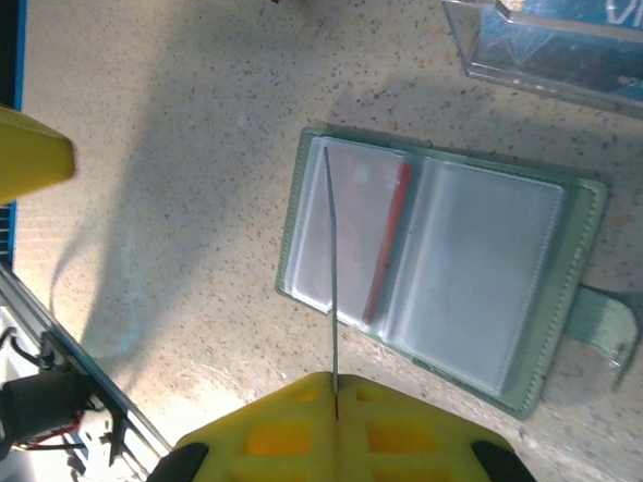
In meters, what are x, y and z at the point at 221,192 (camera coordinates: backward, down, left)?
(-0.312, -0.036, 0.072)

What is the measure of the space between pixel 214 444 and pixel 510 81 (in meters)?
0.183

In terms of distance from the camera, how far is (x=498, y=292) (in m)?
0.182

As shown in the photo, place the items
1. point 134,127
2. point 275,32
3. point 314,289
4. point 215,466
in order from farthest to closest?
1. point 134,127
2. point 275,32
3. point 314,289
4. point 215,466

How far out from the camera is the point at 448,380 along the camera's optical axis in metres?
0.199

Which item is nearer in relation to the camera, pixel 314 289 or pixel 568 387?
pixel 568 387

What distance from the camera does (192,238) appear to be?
338 millimetres

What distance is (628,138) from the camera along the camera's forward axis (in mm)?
156

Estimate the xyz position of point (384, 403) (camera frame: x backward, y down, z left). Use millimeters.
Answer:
(-75, 29, -11)

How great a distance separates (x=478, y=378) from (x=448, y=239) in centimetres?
6.4

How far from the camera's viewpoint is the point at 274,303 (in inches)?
11.12

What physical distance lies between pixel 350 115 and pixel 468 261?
10.4 centimetres

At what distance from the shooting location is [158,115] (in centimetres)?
36.1

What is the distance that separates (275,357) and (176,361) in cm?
12.3

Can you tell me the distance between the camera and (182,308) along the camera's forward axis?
1.155 ft

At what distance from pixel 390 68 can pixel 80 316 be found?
0.443 metres

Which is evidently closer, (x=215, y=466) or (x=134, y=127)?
(x=215, y=466)

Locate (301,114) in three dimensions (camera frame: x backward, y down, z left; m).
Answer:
(-0.260, -0.077, 0.012)

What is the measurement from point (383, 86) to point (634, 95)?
4.46 inches

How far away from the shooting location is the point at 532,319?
17.4 cm

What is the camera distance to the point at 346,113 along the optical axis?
9.37 inches

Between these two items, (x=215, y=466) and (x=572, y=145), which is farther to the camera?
(x=572, y=145)

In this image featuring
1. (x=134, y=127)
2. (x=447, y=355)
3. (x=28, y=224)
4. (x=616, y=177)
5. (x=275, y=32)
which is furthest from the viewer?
(x=28, y=224)
